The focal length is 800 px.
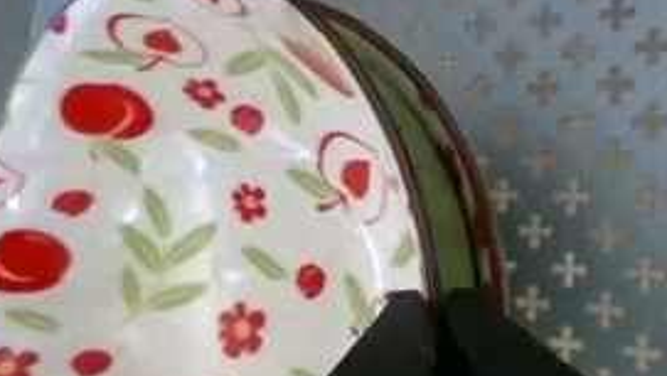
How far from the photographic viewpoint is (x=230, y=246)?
0.167 m

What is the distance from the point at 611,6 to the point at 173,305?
11.7 centimetres

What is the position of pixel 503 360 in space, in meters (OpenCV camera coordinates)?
(0.018, 0.018, 0.082)

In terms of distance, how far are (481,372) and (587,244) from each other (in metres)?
0.099

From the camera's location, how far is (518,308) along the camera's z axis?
0.177 m

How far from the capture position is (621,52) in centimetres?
17.2

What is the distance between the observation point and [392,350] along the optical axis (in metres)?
0.083

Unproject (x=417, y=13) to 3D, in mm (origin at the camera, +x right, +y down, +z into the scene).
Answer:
(21, -44, 201)

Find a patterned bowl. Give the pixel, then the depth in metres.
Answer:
(188, 229), 0.171 metres

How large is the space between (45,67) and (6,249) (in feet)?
0.138

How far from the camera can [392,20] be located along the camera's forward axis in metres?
0.204

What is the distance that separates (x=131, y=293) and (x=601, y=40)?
0.117 meters

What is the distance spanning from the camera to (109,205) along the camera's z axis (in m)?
0.172

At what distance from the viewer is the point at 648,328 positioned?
0.162 metres

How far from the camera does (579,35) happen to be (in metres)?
0.178
